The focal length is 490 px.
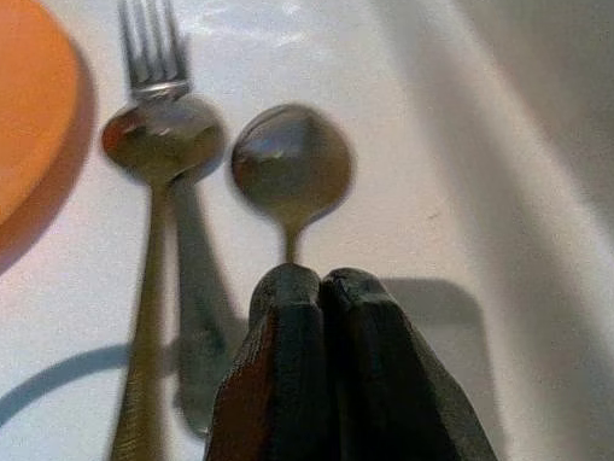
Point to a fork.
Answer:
(142,42)

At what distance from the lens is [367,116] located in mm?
195

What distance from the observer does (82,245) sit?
0.461 feet

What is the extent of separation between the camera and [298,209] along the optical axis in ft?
0.506

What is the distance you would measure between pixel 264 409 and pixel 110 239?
0.099 meters

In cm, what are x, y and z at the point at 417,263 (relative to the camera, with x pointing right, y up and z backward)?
(3.2, -1.0, -14.4)

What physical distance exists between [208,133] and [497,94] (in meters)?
0.096

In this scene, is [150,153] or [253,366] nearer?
[253,366]

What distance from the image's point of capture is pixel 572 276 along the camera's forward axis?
0.364ft

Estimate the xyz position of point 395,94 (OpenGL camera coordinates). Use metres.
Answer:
(0.035, 0.055, -0.201)

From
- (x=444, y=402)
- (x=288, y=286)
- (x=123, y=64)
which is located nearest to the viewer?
(x=444, y=402)

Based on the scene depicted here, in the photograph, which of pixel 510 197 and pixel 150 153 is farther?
pixel 150 153

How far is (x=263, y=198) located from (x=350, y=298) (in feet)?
0.255

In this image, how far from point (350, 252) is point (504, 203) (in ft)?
0.145

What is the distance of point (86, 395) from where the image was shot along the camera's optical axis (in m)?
0.110

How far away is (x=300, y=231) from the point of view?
0.493ft

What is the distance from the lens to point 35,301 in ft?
0.415

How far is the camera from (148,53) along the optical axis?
0.721ft
